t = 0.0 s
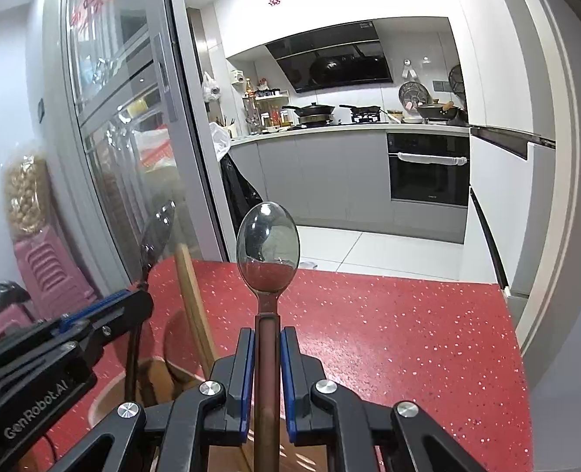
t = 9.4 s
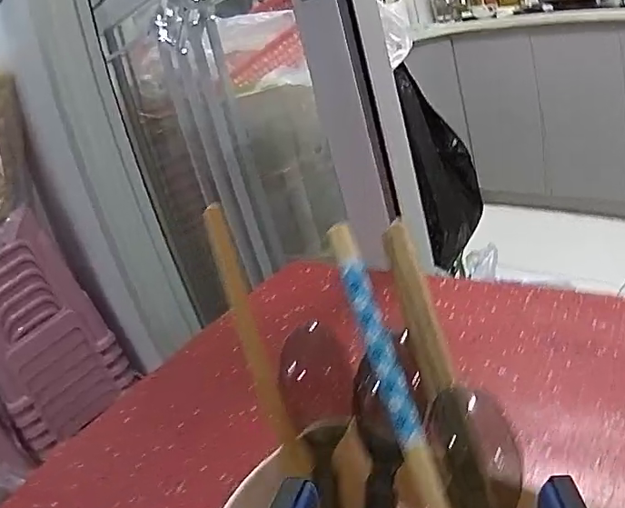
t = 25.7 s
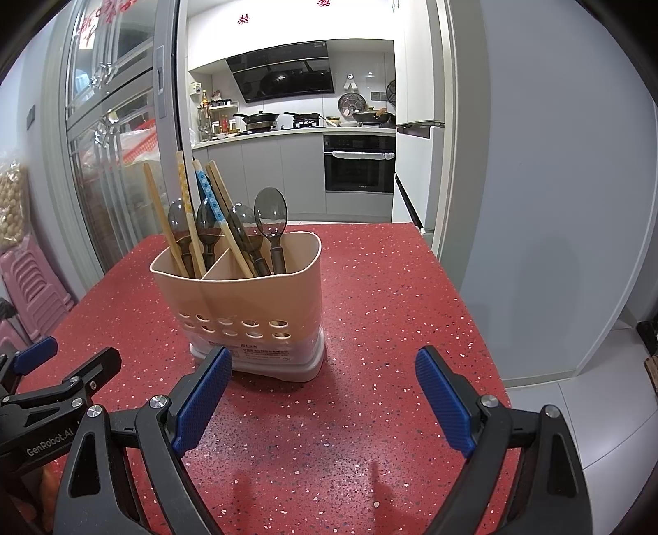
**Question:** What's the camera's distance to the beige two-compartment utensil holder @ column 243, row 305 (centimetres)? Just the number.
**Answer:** 19.1

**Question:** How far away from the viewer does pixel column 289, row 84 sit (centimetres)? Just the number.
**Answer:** 182.4

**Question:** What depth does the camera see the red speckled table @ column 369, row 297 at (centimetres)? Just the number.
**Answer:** 36.1

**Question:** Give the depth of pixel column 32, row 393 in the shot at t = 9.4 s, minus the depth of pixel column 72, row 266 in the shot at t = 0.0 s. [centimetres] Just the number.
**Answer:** 28.8

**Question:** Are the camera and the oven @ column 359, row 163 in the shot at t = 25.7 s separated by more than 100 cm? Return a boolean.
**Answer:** true

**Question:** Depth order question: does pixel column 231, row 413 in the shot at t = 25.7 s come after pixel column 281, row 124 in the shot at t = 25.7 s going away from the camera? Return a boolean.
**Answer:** false

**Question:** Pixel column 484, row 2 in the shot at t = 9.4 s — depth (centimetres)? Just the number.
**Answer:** 223.8

